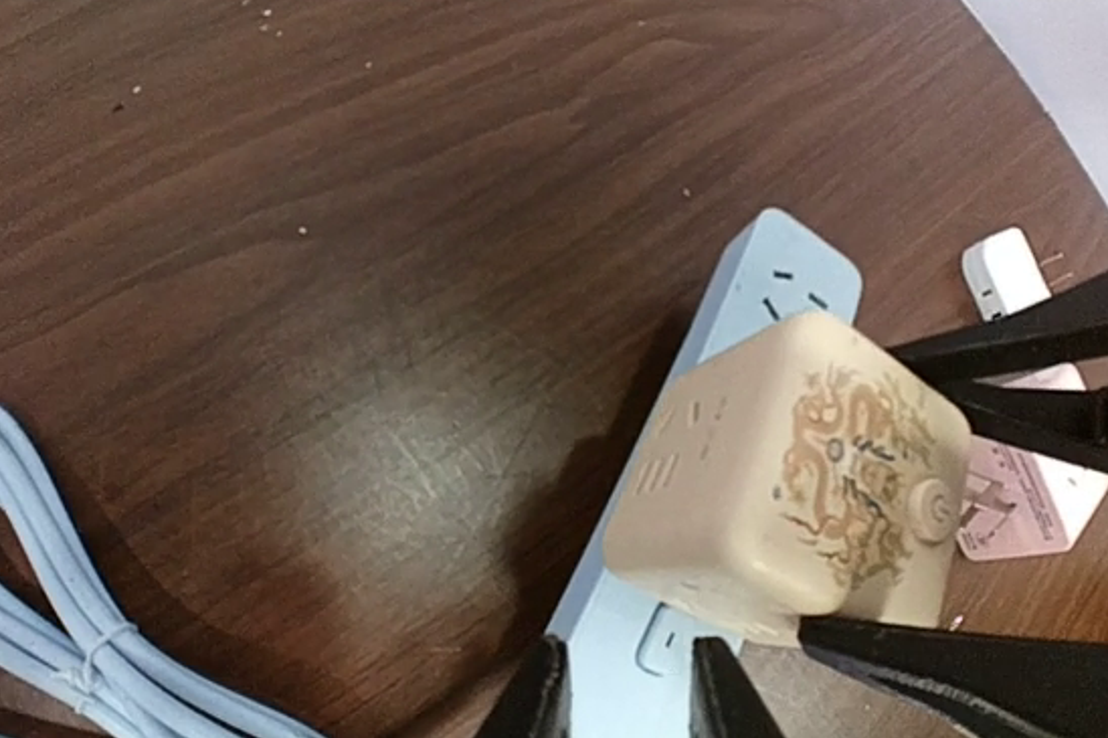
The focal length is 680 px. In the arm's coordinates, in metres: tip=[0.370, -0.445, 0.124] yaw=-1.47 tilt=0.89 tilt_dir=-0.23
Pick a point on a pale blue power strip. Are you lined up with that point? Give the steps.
Pale blue power strip: pixel (775, 273)
Where the gripper would land, going straight down: (490, 621)
Gap right in the picture ≈ 0.071 m
Gap up in the picture ≈ 0.105 m
Picture right, in the arm's axes = (cos(yaw), sin(yaw)) = (cos(-1.47), sin(-1.47)) = (0.101, -0.995)
Picture up, in the arm's axes = (-sin(yaw), cos(yaw)) = (0.995, 0.101)
Move = gap right × picture right + gap up × picture up = 0.071 × (0.101, -0.995) + 0.105 × (0.995, 0.101) = (0.112, -0.060) m
Target = tip + move = (0.370, -0.445) + (0.112, -0.060) = (0.482, -0.505) m
Distance to move = √(0.112² + (-0.060)²) = 0.127 m
Lined up (within 0.02 m)? 0.127 ≥ 0.02, so no
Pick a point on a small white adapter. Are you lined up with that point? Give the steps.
Small white adapter: pixel (1032, 504)
Where the gripper would land, going straight down: (490, 621)
Gap right in the picture ≈ 0.197 m
Gap up in the picture ≈ 0.033 m
Picture right, in the arm's axes = (cos(yaw), sin(yaw)) = (cos(-1.47), sin(-1.47)) = (0.101, -0.995)
Picture up, in the arm's axes = (-sin(yaw), cos(yaw)) = (0.995, 0.101)
Move = gap right × picture right + gap up × picture up = 0.197 × (0.101, -0.995) + 0.033 × (0.995, 0.101) = (0.053, -0.193) m
Target = tip + move = (0.370, -0.445) + (0.053, -0.193) = (0.423, -0.638) m
Distance to move = √(0.053² + (-0.193)²) = 0.200 m
Lined up (within 0.02 m)? 0.200 ≥ 0.02, so no
